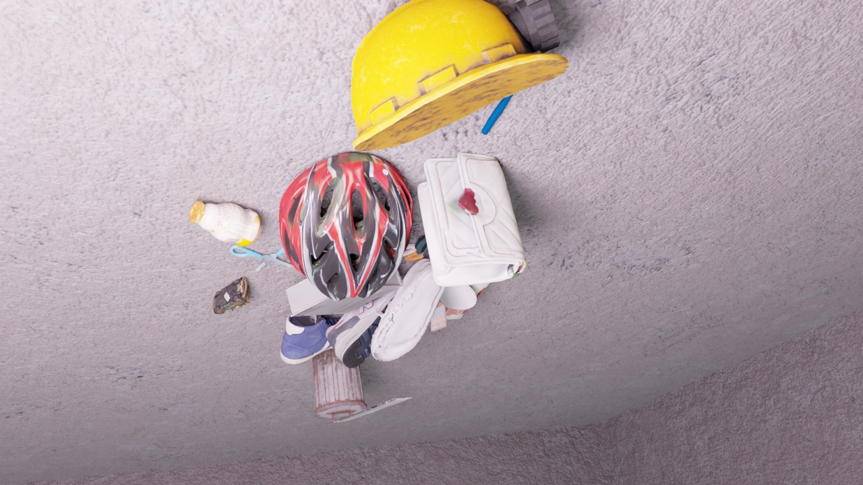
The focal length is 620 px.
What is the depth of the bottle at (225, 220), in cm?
98.0
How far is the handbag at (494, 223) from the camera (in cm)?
96.8
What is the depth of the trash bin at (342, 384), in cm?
157.3
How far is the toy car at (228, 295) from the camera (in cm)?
124.7
